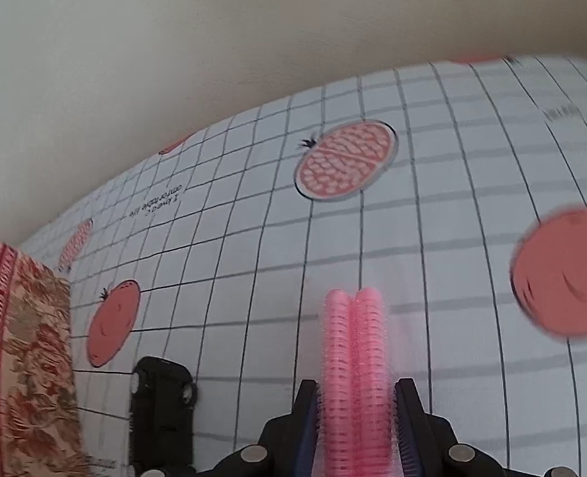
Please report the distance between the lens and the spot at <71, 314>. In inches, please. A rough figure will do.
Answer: 11 inches
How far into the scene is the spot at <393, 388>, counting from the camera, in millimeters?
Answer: 115 millimeters
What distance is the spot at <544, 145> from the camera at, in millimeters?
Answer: 143 millimeters
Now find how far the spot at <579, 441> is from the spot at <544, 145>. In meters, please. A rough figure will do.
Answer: 0.15 meters
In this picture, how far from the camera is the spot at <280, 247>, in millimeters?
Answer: 182 millimeters
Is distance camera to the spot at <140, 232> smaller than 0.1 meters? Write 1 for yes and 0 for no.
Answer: 0
